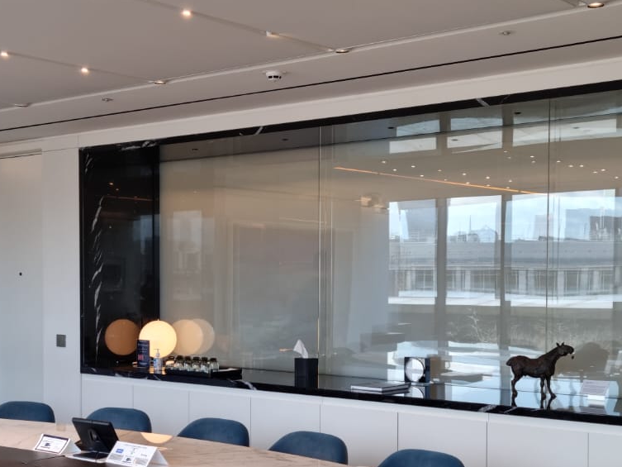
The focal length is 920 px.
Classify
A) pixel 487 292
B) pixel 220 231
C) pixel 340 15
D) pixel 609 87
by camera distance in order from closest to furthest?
pixel 340 15
pixel 609 87
pixel 487 292
pixel 220 231

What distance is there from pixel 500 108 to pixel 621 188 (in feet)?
3.31

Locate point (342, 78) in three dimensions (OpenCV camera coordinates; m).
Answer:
(0.20, -0.99, 5.95)

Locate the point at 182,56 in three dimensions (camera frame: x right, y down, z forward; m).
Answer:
(-0.75, -1.01, 5.33)

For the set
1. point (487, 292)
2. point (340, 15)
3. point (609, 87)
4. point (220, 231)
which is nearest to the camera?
point (340, 15)

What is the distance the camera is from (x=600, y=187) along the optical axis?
6127mm

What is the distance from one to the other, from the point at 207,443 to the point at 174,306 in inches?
154

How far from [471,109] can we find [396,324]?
5.56 ft

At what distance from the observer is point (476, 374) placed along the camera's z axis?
6568 millimetres

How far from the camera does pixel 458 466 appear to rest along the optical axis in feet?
13.3

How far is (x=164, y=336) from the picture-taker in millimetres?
7942

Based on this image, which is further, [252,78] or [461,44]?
[252,78]

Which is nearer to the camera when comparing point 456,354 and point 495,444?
point 495,444

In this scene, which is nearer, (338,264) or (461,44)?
(461,44)

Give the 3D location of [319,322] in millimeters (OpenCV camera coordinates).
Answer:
(64, 735, 7480)

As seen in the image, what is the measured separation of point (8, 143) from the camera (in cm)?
872

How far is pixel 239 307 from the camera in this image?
26.4ft

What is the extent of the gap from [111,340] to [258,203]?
71.3 inches

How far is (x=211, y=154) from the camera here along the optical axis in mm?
8289

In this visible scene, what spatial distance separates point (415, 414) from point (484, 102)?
205cm

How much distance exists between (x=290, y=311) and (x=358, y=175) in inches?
50.4

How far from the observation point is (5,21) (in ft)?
14.9

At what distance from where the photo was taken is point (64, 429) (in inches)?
201
